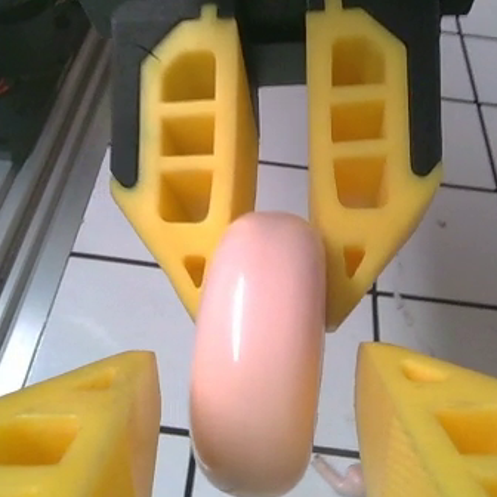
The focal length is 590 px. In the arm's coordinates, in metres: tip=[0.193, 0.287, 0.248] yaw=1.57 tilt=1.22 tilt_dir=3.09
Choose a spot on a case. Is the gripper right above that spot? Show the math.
Case: at (256, 366)
Where the gripper would land: (255, 378)
Gap right in the picture ≈ -0.001 m
Gap up in the picture ≈ -0.002 m
Picture right, in the arm's axes = (cos(yaw), sin(yaw)) = (cos(1.57), sin(1.57)) = (0.001, 1.000)
Picture up, in the arm's axes = (-sin(yaw), cos(yaw)) = (-1.000, 0.001)
Move = gap right · picture right + gap up · picture up = -0.001 · (0.001, 1.000) + (-0.002) · (-1.000, 0.001) = (0.002, -0.001) m
Goal = tip + move = (0.193, 0.287) + (0.002, -0.001) = (0.195, 0.286) m
Distance to move = √(0.002² + (-0.001)²) = 0.002 m
Lined up (within 0.02 m)? 0.002 < 0.02, so yes
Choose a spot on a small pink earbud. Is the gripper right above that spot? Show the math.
Small pink earbud: at (339, 479)
Where the gripper would land: (255, 378)
Gap right in the picture ≈ 0.074 m
Gap up in the picture ≈ 0.047 m (measured in the arm's xy plane; from this camera angle, the point appears below the landing spot)
Picture right, in the arm's axes = (cos(yaw), sin(yaw)) = (cos(1.57), sin(1.57)) = (0.001, 1.000)
Picture up, in the arm's axes = (-sin(yaw), cos(yaw)) = (-1.000, 0.001)
Move = gap right · picture right + gap up · picture up = 0.074 · (0.001, 1.000) + 0.047 · (-1.000, 0.001) = (-0.047, 0.074) m
Goal = tip + move = (0.193, 0.287) + (-0.047, 0.074) = (0.146, 0.361) m
Distance to move = √((-0.047)² + 0.074²) = 0.088 m
Lined up (within 0.02 m)? 0.088 ≥ 0.02, so no
